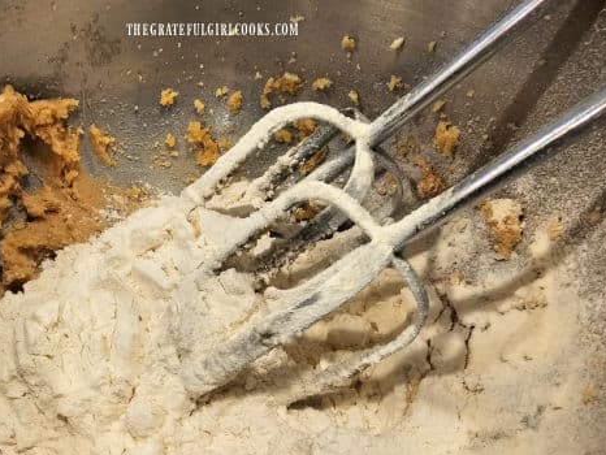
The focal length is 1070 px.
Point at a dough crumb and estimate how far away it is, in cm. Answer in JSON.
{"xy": [503, 225], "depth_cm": 31.7}
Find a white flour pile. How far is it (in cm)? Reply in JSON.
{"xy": [254, 453], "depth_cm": 30.1}
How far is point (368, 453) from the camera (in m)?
0.296
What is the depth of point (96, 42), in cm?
32.7
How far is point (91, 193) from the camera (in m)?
0.348
